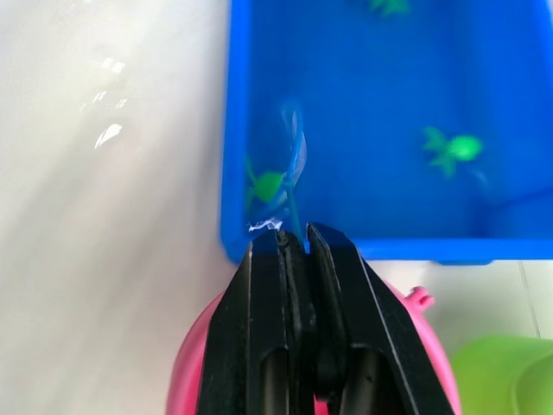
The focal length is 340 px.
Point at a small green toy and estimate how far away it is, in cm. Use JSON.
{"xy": [463, 147], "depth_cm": 22.2}
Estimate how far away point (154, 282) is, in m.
0.219
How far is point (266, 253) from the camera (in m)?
0.071
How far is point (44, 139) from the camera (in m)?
0.232
